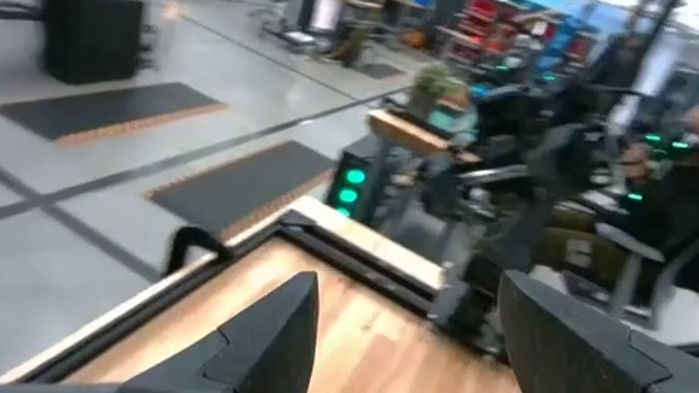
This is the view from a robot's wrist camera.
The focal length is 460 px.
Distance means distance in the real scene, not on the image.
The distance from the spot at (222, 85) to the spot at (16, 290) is 2820 mm.
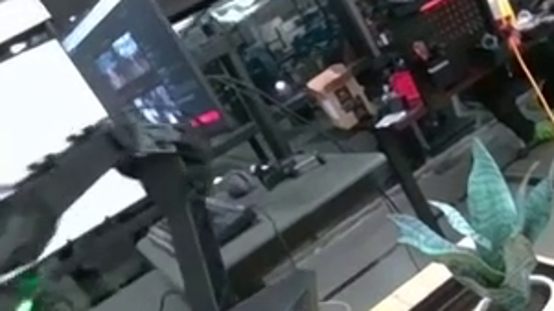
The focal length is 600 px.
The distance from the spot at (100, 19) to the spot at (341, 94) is 1863 mm.
